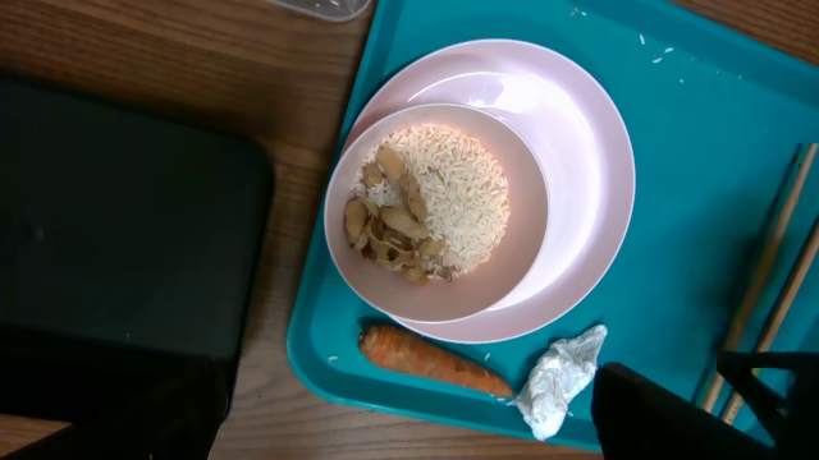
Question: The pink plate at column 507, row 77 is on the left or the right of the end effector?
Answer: right

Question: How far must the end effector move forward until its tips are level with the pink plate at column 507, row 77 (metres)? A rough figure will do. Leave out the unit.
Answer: 0.19

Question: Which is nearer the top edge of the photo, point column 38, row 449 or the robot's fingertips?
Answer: the robot's fingertips

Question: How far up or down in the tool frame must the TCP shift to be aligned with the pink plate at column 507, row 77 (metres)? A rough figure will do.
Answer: 0.05 up

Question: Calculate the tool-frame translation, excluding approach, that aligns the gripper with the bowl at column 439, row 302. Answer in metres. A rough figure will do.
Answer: 0.02 to the right; 0.07 down

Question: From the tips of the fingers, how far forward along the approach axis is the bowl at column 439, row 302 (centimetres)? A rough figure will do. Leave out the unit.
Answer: 13

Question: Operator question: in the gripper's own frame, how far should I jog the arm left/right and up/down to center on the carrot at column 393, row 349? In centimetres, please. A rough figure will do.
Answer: 1 to the left; 11 down

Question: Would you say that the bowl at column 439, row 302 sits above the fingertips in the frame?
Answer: yes

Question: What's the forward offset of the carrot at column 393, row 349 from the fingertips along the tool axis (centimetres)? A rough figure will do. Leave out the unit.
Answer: 13

